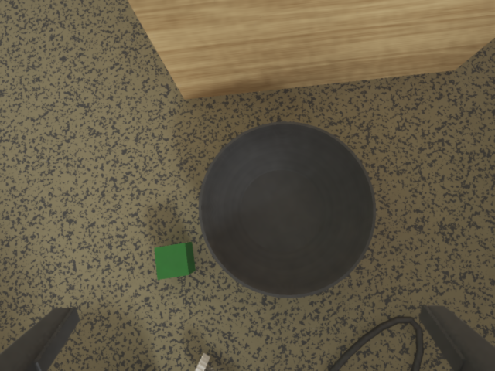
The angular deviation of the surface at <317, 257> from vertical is 43 deg.
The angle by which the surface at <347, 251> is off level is 68 deg.
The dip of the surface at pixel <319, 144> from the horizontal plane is 69 deg.
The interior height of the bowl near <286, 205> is 5.7 cm.
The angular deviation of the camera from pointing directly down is 9 deg.
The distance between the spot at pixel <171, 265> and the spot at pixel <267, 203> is 11.9 cm.
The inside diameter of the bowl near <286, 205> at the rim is 15.5 cm.
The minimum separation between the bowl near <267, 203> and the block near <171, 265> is 3.0 cm.
